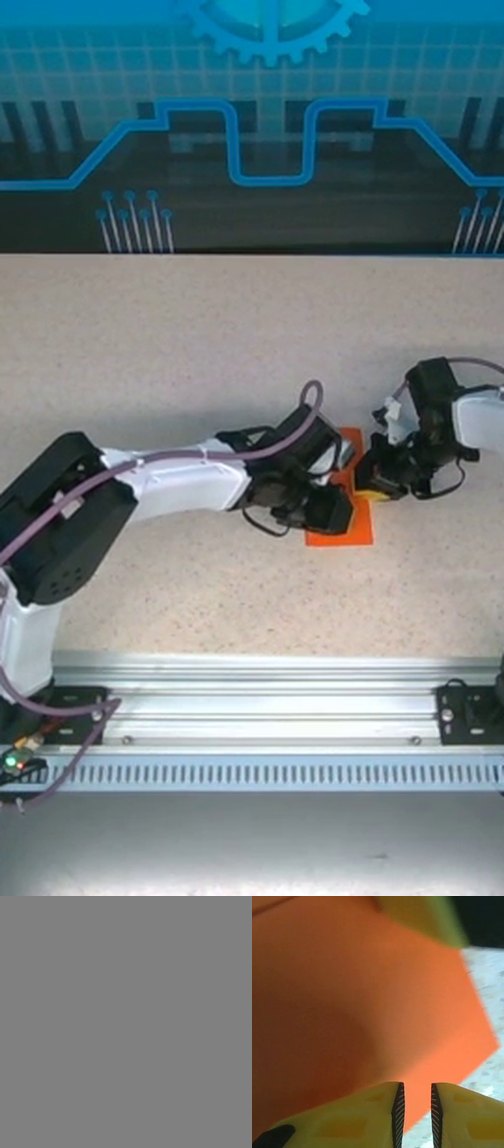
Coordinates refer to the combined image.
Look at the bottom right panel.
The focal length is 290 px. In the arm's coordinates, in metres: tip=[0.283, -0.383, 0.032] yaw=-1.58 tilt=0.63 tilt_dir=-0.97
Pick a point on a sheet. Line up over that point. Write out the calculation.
Sheet: at (326, 998)
Where the gripper would land: (395, 1077)
Error right in the image ≈ -0.024 m
Error up in the image ≈ 0.032 m
Image right, in the arm's axes = (cos(yaw), sin(yaw)) = (cos(-1.58), sin(-1.58)) = (-0.009, -1.000)
Image up, in the arm's axes = (-sin(yaw), cos(yaw)) = (1.000, -0.009)
Move = error right × image right + error up × image up = -0.024 × (-0.009, -1.000) + 0.032 × (1.000, -0.009) = (0.032, 0.024) m
Goal = tip + move = (0.283, -0.383) + (0.032, 0.024) = (0.315, -0.359) m
Distance to move = √(0.032² + 0.024²) = 0.040 m
Lined up before moving (within 0.02 m)? 0.040 ≥ 0.02, so no
